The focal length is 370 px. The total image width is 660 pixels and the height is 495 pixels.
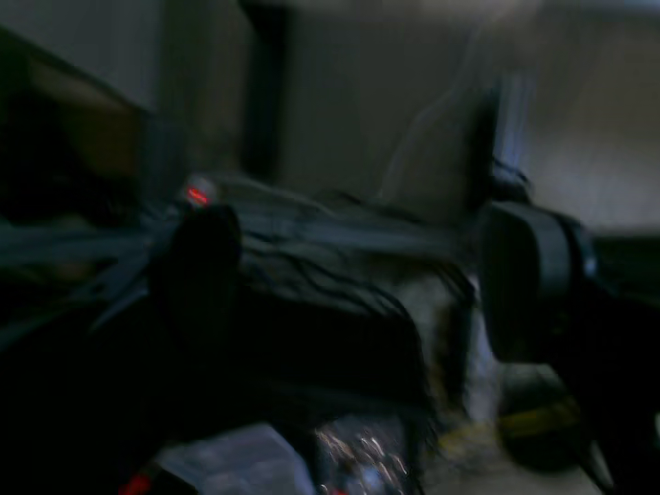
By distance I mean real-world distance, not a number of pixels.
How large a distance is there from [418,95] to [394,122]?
29 millimetres

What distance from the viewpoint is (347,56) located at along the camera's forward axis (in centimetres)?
31.9

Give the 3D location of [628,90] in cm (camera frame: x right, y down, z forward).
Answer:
(25.4, -13.5, 29.3)

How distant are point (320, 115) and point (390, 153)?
0.229 ft

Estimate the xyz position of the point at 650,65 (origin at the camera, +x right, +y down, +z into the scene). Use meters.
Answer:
(0.271, -0.155, 0.289)

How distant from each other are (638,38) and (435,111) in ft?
0.60

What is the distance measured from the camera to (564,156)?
11.99 inches

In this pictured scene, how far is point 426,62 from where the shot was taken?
30.7 centimetres

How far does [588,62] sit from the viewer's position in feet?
0.97

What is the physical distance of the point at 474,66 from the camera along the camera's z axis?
0.30 meters

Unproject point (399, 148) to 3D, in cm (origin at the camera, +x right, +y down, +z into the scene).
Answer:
(5.9, -8.4, 31.4)

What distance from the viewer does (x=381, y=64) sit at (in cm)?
31.4

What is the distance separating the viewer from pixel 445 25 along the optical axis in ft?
0.99

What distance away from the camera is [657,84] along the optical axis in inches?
11.38

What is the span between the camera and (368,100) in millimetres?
318
